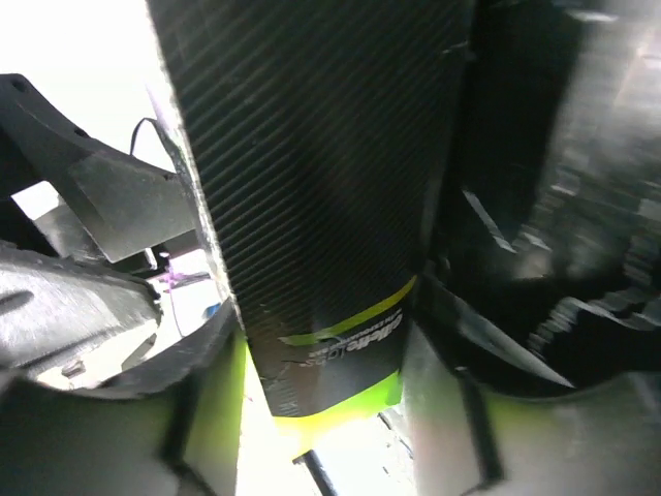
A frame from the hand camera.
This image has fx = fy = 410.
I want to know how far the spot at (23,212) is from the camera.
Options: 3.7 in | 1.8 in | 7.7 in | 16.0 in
7.7 in
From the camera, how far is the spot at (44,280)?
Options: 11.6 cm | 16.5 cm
11.6 cm
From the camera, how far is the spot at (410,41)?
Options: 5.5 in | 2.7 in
2.7 in
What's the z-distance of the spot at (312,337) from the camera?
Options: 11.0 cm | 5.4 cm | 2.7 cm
11.0 cm
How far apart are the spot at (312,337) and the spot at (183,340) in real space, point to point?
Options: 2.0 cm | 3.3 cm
3.3 cm
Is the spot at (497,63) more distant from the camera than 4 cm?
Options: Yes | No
Yes
